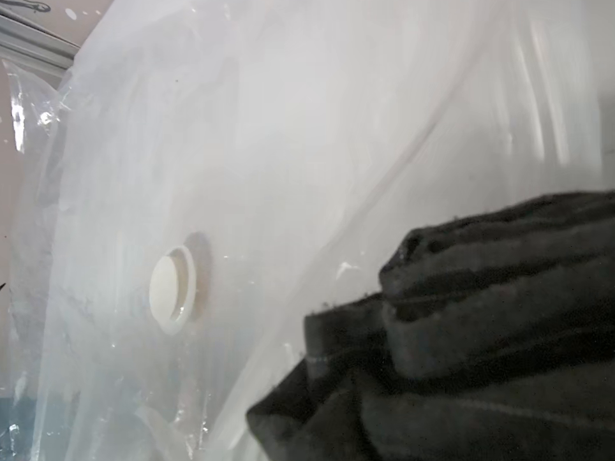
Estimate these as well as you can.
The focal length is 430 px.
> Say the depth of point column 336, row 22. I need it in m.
Approximately 0.215 m
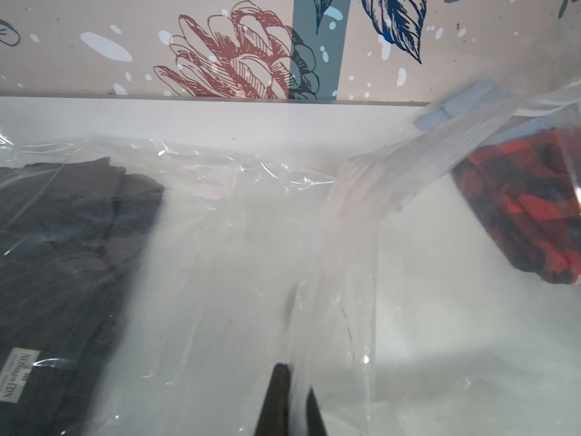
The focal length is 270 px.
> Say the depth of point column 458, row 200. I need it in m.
Approximately 0.355 m
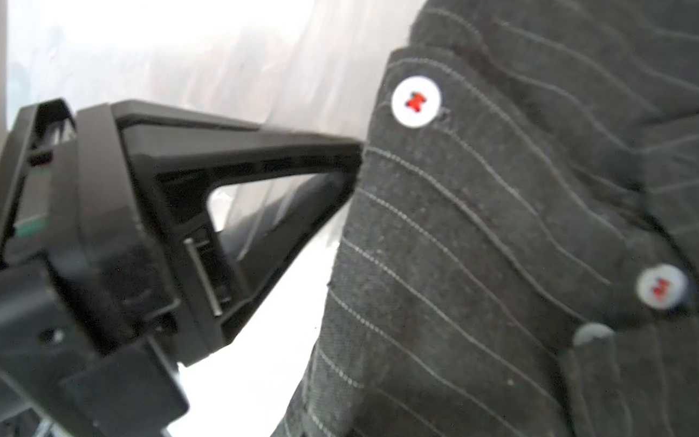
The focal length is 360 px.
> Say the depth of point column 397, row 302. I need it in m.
Approximately 0.088 m
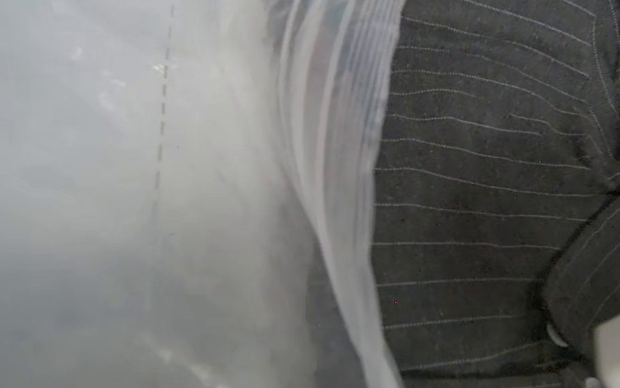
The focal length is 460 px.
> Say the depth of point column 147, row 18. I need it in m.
Approximately 0.192 m
